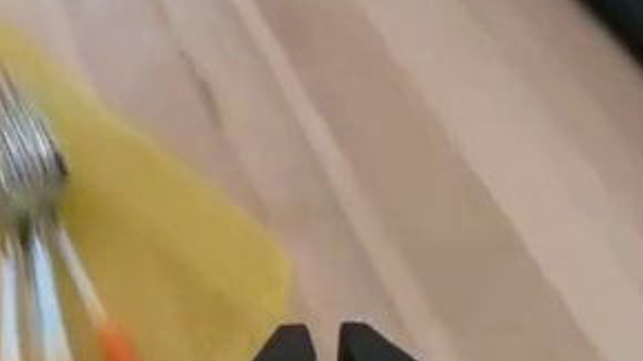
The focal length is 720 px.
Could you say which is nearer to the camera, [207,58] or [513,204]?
[513,204]

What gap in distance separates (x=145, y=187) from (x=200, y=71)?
0.243ft

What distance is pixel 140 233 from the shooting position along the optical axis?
0.295 metres

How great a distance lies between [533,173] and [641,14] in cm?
10.2

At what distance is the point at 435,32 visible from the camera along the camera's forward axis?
361 mm

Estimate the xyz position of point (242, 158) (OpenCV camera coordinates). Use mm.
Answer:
(-35, -9, 318)

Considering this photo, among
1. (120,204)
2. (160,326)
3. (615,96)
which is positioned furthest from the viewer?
(615,96)

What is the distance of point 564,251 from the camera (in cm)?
29.4

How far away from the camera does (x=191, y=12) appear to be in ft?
1.211

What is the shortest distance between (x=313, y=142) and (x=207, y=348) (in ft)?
0.347

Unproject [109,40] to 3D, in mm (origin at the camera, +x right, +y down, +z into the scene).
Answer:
(-106, -69, 358)

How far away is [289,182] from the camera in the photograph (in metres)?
0.311

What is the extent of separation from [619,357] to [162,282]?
174 millimetres

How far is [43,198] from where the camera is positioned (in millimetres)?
276

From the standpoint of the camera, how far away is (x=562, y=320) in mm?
278

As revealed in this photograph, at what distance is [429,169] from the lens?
0.316 m

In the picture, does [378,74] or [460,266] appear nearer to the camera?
[460,266]

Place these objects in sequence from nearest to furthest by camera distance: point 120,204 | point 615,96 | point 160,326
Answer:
point 160,326 < point 120,204 < point 615,96

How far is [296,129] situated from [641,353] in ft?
0.540

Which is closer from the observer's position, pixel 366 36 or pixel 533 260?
pixel 533 260

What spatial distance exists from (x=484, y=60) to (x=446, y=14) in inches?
1.35

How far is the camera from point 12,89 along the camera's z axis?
297mm

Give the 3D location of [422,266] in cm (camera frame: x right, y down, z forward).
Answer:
(3.9, 3.5, 29.0)
